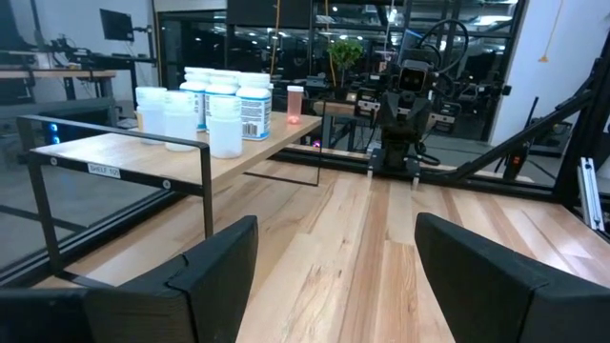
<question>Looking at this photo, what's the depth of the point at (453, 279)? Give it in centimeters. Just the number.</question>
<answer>8</answer>
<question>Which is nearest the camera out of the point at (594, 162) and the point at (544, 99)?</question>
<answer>point at (594, 162)</answer>
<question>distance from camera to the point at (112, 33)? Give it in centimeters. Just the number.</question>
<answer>369</answer>
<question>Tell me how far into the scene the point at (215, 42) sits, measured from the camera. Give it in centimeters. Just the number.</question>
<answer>387</answer>
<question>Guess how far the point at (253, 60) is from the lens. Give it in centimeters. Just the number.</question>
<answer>383</answer>
